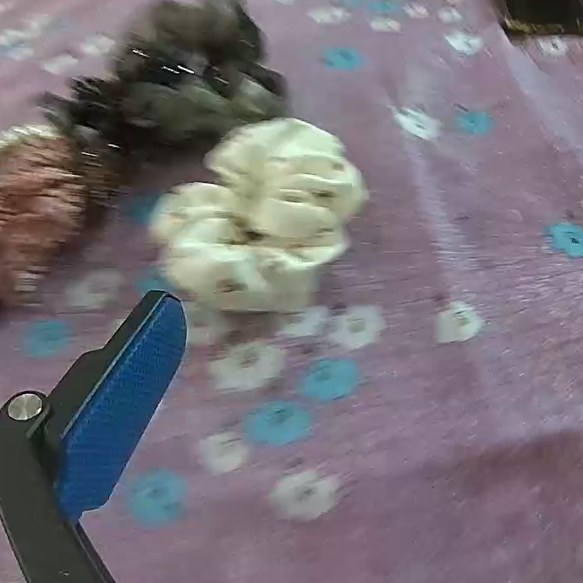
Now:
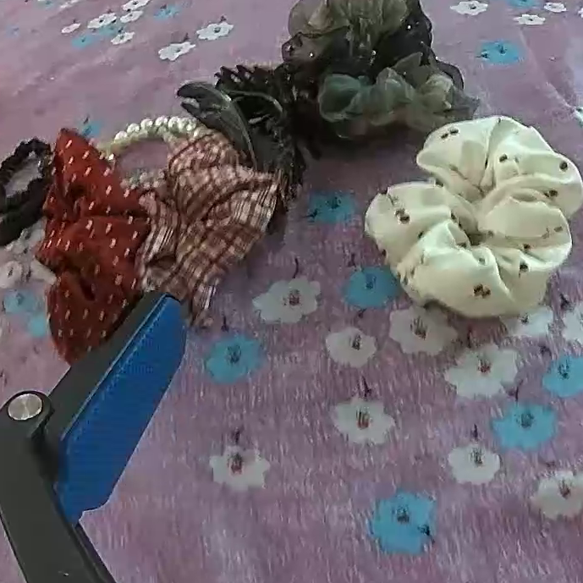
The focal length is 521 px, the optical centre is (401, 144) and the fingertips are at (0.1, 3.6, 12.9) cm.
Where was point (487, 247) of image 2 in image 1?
[251, 246]
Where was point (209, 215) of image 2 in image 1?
[23, 209]
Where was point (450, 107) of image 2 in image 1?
[258, 112]
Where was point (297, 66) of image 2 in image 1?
[126, 77]
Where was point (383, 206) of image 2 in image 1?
[170, 204]
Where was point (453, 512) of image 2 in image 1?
[196, 496]
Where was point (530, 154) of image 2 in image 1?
[304, 155]
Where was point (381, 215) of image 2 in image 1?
[165, 212]
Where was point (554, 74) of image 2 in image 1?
[389, 78]
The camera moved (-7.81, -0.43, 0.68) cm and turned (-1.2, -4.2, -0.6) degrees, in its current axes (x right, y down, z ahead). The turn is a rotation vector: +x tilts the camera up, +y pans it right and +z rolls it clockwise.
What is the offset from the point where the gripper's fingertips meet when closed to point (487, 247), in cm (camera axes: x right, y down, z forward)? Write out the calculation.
Same point in image 1: (251, 246)
Lens distortion: small
With the camera's turn undone = (251, 246) rotated by (1.2, 4.2, 0.6) degrees = (291, 232)
Parallax in x = 291 − 487 = -196 px
Pixels from centre = 291 − 401 = -110 px
Depth = (focal length × move right − pixels from centre × move ahead) ÷ parallax = (521 × (-7.81) − (-110) × 0.68) ÷ (-196) = (-4069.01 − (-74.8)) ÷ (-196) = -3994.21 ÷ (-196) = 20.4 cm
Right of the camera ≈ 3.4 cm
Down from the camera ≈ 4.2 cm
From the fingertips = (right, down, depth) − fingertips = (3.4, 4.2, 20.4) − (0.1, 3.6, 12.9) = (3.3, 0.6, 7.5) cm
Between the fingers? no
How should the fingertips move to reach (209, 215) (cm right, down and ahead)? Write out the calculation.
Same point in image 1: (23, 209)
Lens distortion: too large to triangulate
Depth by eye ≈ 19.7 cm
Right of the camera ≈ -7.7 cm
Down from the camera ≈ 2.8 cm
From the fingertips = (right, down, depth) − fingertips = (-7.7, 2.8, 19.7) − (0.1, 3.6, 12.9) = (-7.8, -0.8, 6.8) cm
Between the fingers? no
